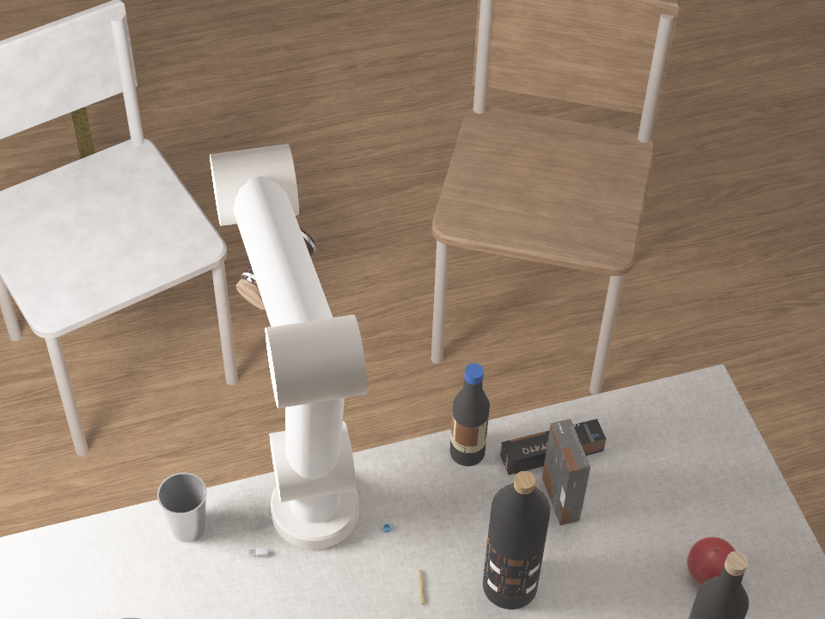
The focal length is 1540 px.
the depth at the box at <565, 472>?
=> About 2.43 metres
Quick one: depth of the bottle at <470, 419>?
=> About 2.49 metres
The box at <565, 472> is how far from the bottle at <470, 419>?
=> About 0.18 metres
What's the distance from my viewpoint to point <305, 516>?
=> About 2.47 metres
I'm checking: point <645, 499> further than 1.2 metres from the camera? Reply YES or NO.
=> YES
